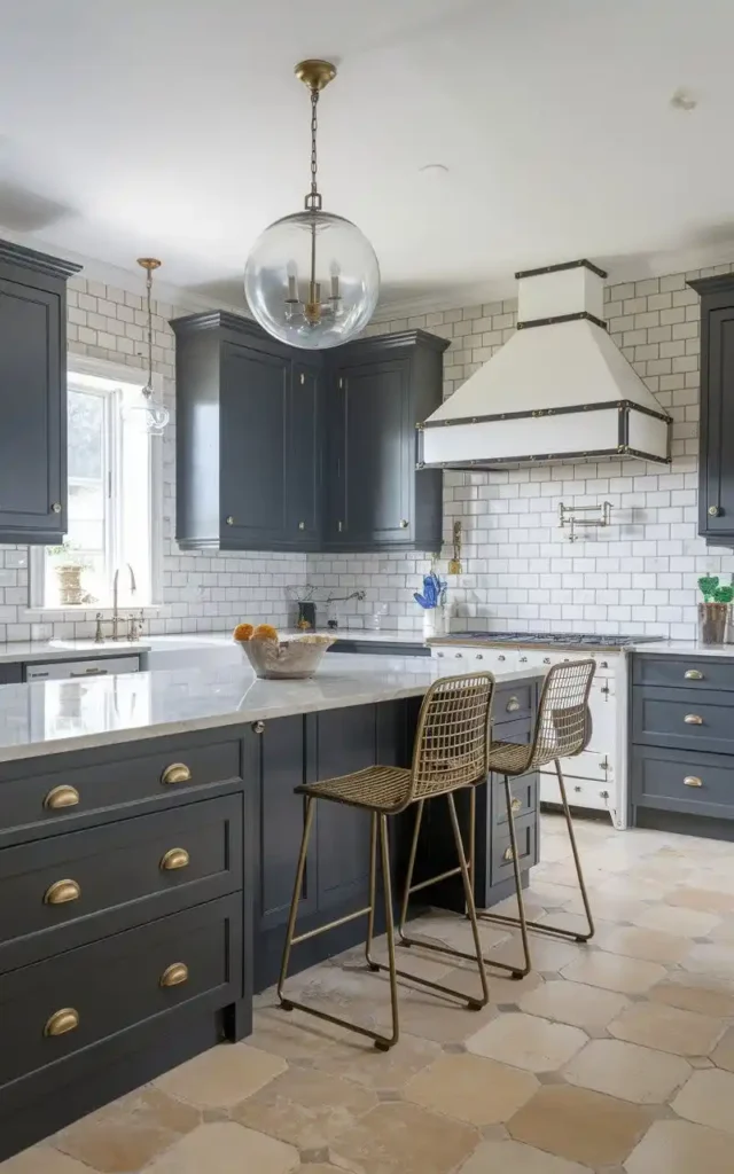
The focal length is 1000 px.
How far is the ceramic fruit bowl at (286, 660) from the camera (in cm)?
337.3
